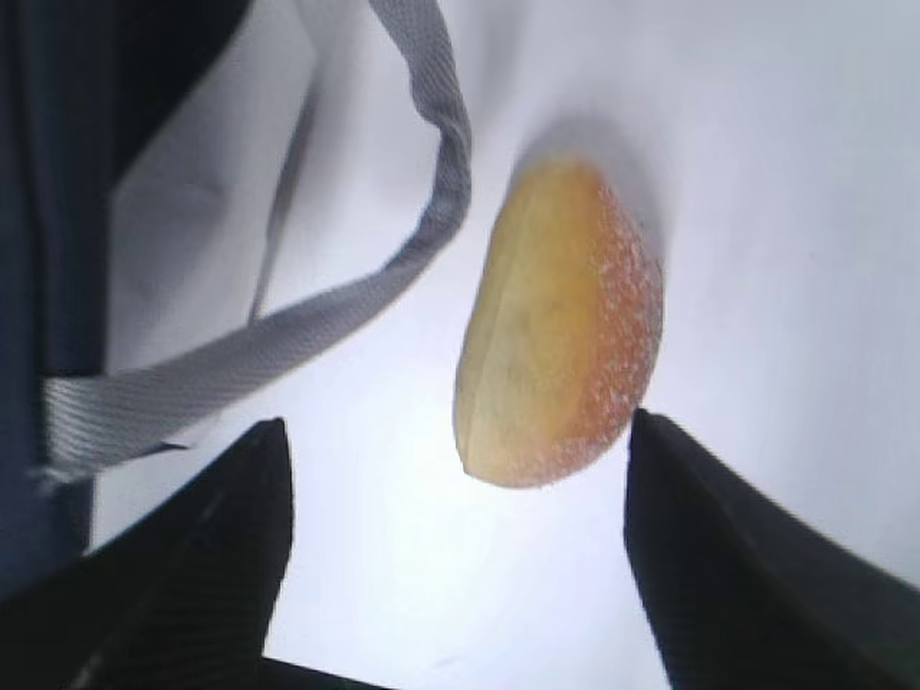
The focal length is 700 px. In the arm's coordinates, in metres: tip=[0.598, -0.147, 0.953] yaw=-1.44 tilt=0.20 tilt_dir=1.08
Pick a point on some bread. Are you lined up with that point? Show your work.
Bread: at (561, 324)
Going straight down, the gripper lands at: (505, 301)
Offset right in the image: about 0.017 m
Offset up in the image: about -0.005 m
Image right, in the arm's axes = (cos(yaw), sin(yaw)) = (cos(-1.44), sin(-1.44)) = (0.130, -0.991)
Image up, in the arm's axes = (-sin(yaw), cos(yaw)) = (0.991, 0.130)
Move = offset right * image right + offset up * image up = 0.017 * (0.130, -0.991) + (-0.005) * (0.991, 0.130) = (-0.003, -0.017) m
Target = tip + move = (0.598, -0.147) + (-0.003, -0.017) = (0.595, -0.164) m
Length of the move = sqrt((-0.003)^2 + (-0.017)^2) = 0.017 m
Lined up (within 0.02 m)? 0.017 < 0.02, so yes
